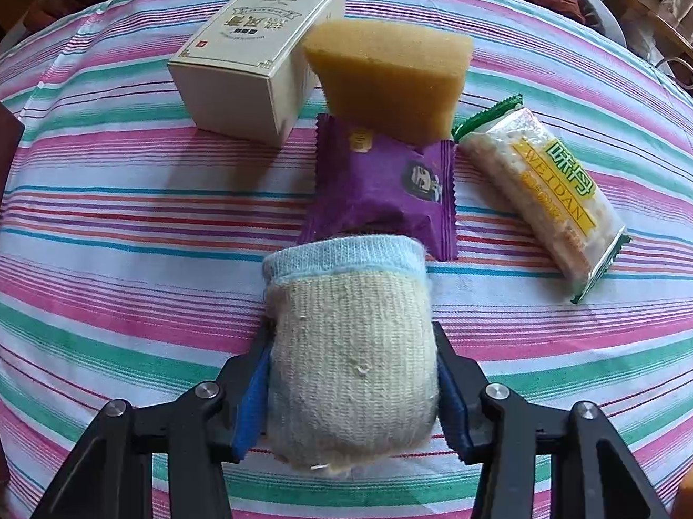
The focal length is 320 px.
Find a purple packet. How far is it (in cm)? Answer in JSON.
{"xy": [374, 185], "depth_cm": 11.4}
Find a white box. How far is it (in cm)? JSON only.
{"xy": [242, 75], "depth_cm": 10.7}
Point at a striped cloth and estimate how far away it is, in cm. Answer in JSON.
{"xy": [140, 225], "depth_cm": 13.1}
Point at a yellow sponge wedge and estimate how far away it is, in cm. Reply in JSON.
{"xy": [388, 78], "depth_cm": 11.1}
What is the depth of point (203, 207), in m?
0.137
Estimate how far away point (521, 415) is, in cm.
6.4
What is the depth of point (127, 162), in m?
0.142
